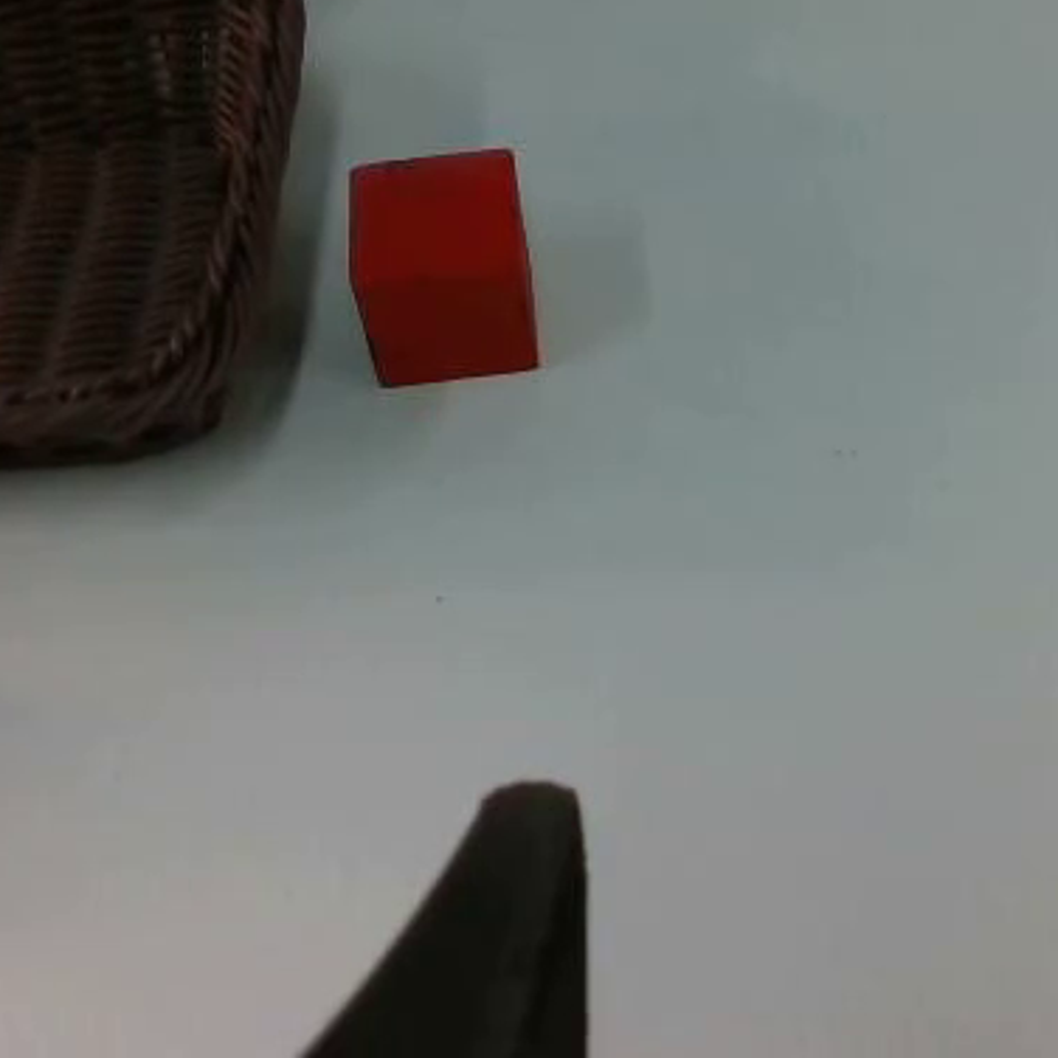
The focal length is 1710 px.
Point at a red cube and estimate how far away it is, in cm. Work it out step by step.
Location: (440, 257)
Edge pixels: (427, 160), (453, 378)
Size in pixels = √((453 - 427)² + (378 - 160)²) = 220 px
Real size ≈ 6.5 cm
Distance from the camera = focal length · real size / size in pixels = 1710 · 6.5 / 220 = 50.5 cm
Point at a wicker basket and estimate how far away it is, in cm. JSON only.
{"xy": [21, 158], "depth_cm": 57.6}
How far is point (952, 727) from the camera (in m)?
0.436
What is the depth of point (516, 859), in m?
0.101
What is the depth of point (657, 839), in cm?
42.0
